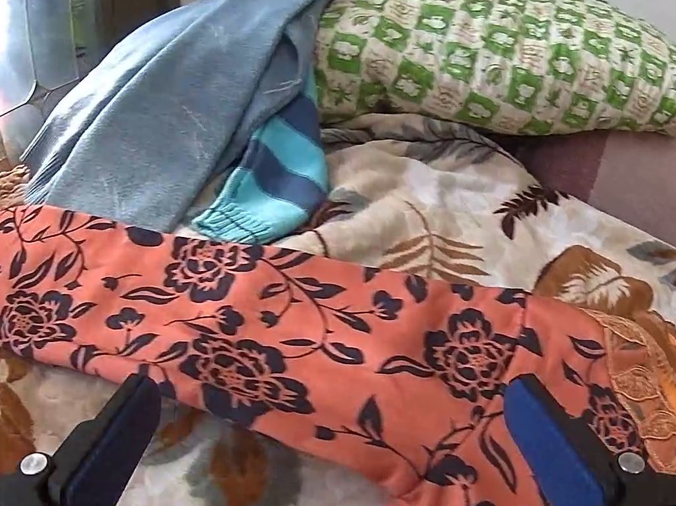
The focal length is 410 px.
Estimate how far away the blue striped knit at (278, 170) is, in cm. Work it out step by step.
Actual size ≈ 8.7 cm
Opposite edges: (246, 148), (323, 201)
Size in pixels = √((323 - 246)² + (201 - 148)²) = 93 px
Distance from the camera = focal length · actual size / size in pixels = 410 · 8.7 / 93 = 38.4 cm
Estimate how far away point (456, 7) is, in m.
0.38
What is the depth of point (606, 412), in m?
0.22
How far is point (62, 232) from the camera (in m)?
0.27
